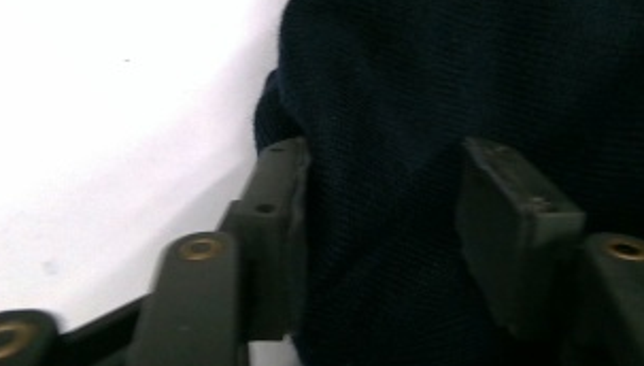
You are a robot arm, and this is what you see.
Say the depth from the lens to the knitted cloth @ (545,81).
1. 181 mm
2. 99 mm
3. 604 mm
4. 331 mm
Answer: 2
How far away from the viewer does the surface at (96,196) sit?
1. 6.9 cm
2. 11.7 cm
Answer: 2
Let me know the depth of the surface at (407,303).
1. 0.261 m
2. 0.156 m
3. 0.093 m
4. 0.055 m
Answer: 3
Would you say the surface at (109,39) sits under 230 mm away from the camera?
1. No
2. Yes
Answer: 2
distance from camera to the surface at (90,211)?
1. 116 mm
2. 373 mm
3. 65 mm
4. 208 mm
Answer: 1
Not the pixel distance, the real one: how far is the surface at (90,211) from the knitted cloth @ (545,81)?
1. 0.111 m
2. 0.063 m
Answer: 1
